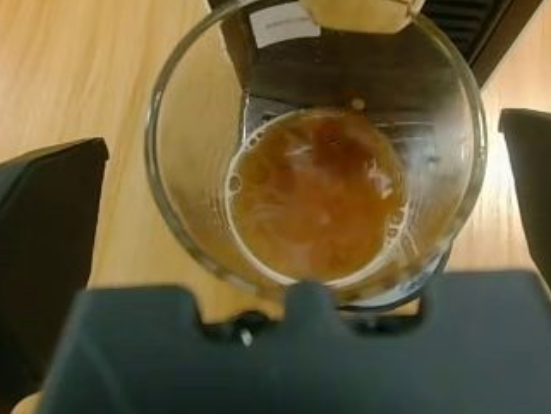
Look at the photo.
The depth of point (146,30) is 23.8 centimetres.
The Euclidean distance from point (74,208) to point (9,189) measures 1.9 centimetres.
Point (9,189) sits 8.7 centimetres from the camera.
